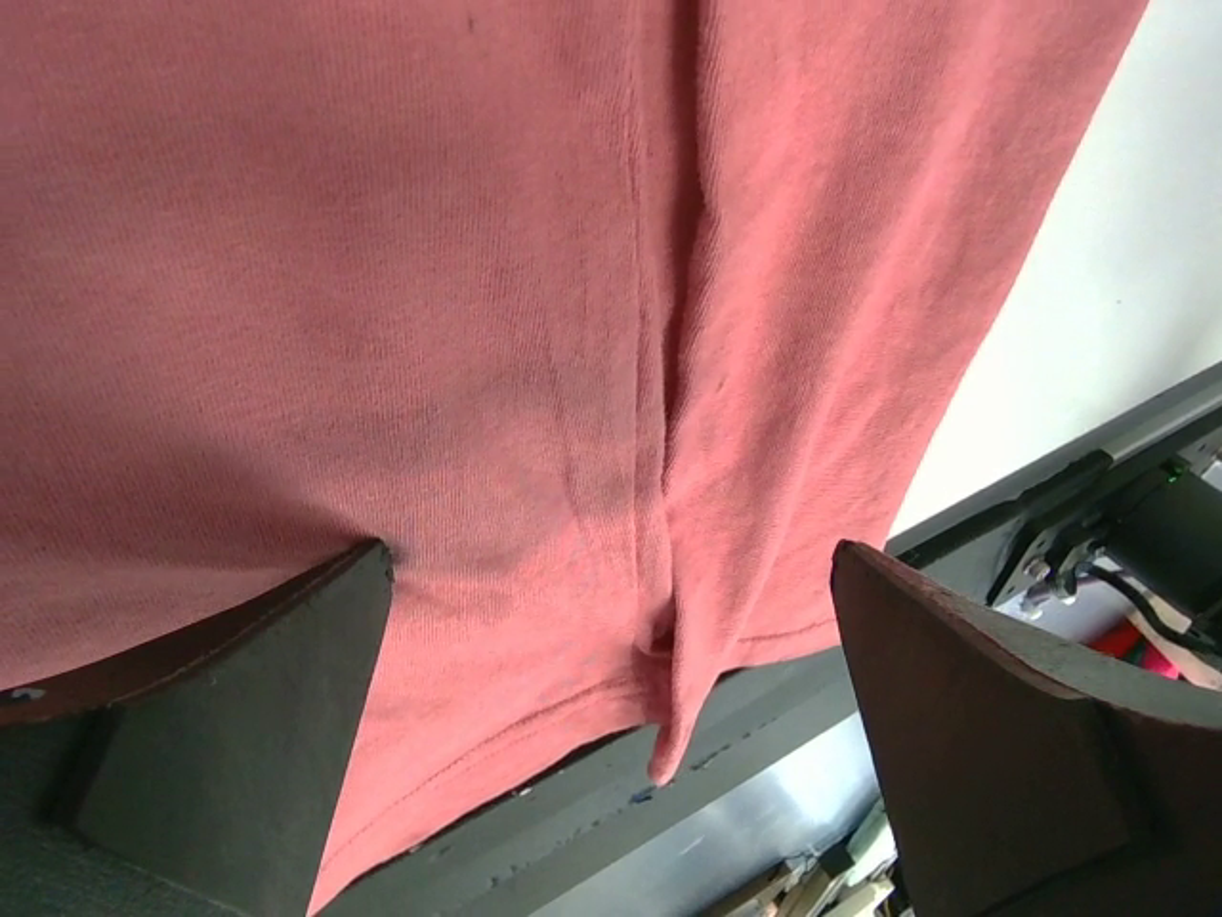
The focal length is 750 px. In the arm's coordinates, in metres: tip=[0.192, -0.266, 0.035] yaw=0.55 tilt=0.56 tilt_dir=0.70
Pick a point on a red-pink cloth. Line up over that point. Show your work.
Red-pink cloth: at (592, 304)
Where the gripper would land: (555, 502)
Gap right in the picture ≈ 0.011 m
Gap up in the picture ≈ 0.045 m
Picture right, in the arm's axes = (cos(yaw), sin(yaw)) = (cos(0.55), sin(0.55)) = (0.853, 0.523)
Picture up, in the arm's axes = (-sin(yaw), cos(yaw)) = (-0.523, 0.853)
Move = gap right × picture right + gap up × picture up = 0.011 × (0.853, 0.523) + 0.045 × (-0.523, 0.853) = (-0.014, 0.044) m
Goal = tip + move = (0.192, -0.266) + (-0.014, 0.044) = (0.178, -0.222) m
Length of the move = √((-0.014)² + 0.044²) = 0.046 m
Already lined up (within 0.02 m)? 0.046 ≥ 0.02, so no
